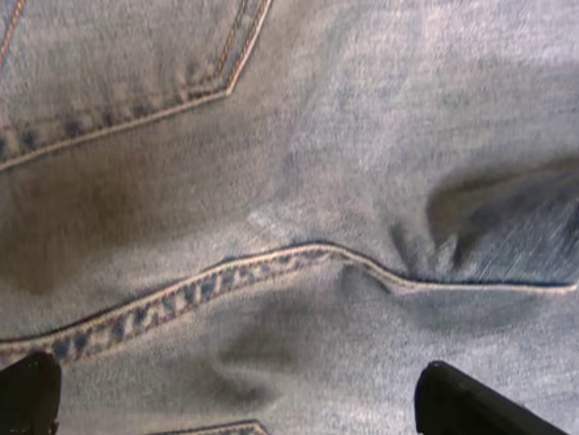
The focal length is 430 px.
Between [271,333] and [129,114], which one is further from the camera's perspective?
[271,333]

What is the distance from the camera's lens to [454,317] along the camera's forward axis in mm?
180

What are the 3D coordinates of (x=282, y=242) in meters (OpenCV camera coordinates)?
(-0.003, 0.009, 0.158)

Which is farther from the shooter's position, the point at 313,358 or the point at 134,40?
the point at 313,358

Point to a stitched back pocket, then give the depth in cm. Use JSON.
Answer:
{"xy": [57, 67], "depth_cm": 13.1}

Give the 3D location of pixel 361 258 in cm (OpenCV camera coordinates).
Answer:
(2.7, 1.6, 16.6)

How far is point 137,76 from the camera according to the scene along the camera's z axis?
13.7cm

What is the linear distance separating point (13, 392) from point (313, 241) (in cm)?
10.9

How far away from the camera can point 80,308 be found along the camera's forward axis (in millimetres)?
144

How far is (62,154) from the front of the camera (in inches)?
5.32

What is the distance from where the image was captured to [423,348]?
180 millimetres

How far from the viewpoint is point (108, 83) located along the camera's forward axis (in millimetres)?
135

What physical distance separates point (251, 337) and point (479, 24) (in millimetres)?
141

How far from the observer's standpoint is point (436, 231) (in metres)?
0.172

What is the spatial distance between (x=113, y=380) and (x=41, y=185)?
0.076 meters

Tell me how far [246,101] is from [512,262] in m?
0.125

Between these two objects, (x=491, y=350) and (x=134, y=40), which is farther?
(x=491, y=350)

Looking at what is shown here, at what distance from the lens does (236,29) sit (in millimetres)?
142
